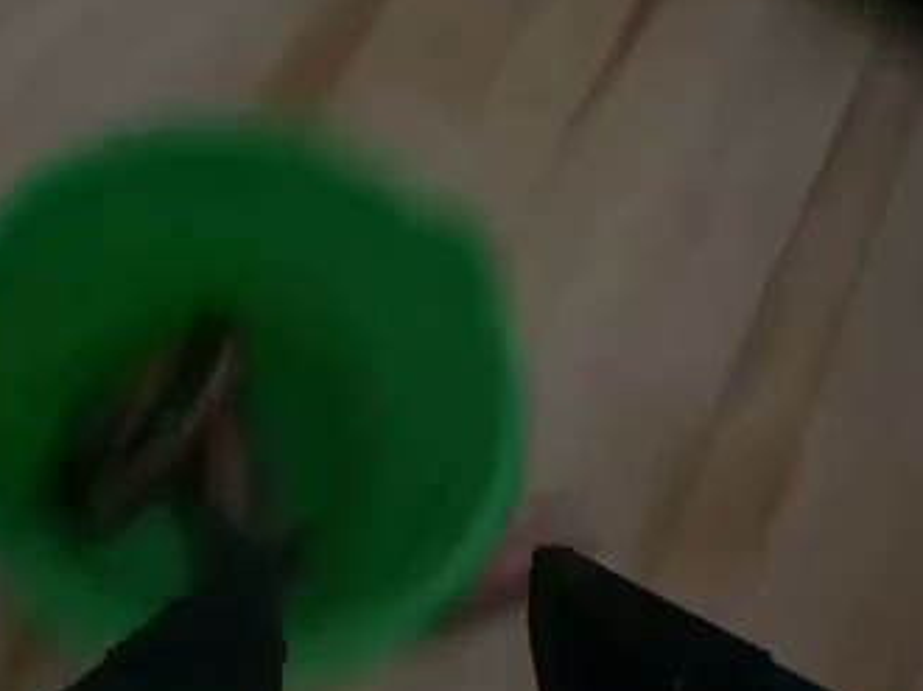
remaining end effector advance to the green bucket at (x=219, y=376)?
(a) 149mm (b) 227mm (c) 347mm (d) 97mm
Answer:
b
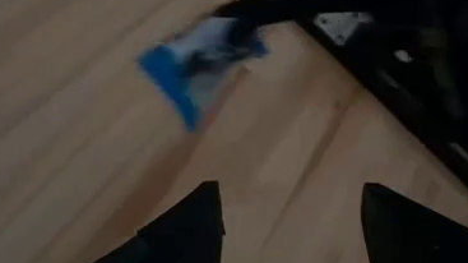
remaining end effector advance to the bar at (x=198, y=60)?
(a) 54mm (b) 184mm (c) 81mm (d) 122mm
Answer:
a
